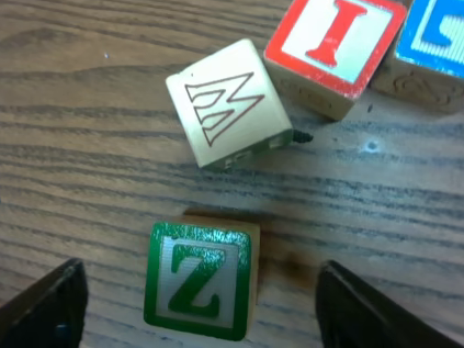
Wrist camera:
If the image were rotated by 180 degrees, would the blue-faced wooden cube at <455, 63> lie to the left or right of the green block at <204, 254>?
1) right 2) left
2) left
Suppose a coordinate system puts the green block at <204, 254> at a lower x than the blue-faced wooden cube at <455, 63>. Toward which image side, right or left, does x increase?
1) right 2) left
1) right
